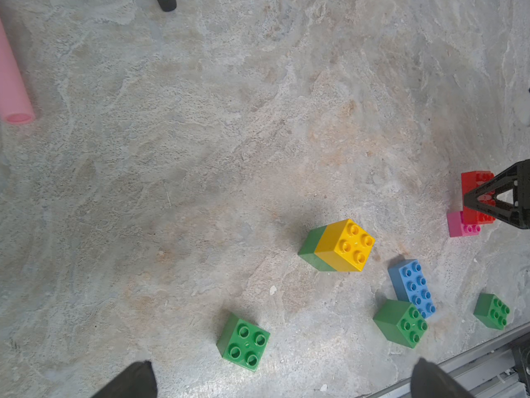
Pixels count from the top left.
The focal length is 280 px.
Looking at the image, is the small pink brick located at 459,230 situated on the gripper's left or right? right
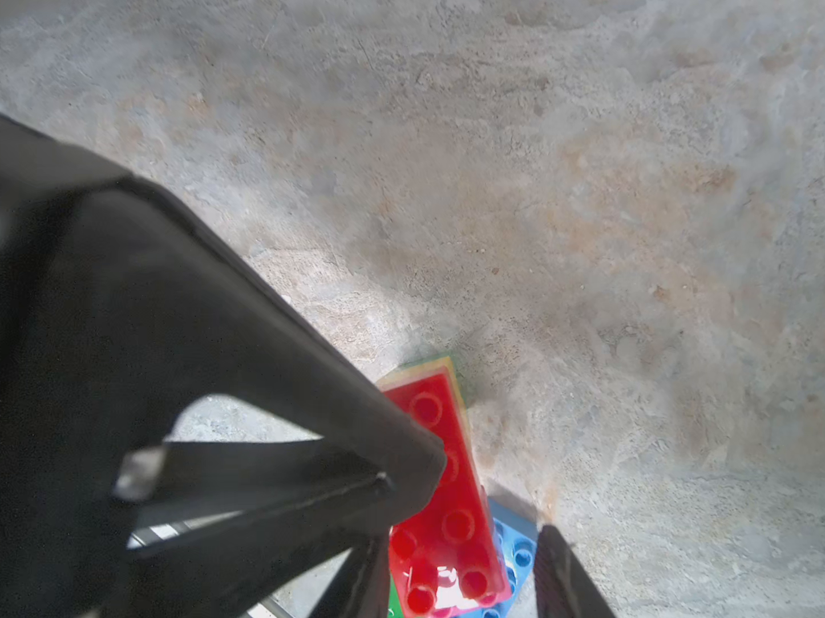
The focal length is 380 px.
Looking at the image, is the blue brick situated on the gripper's left or right? right
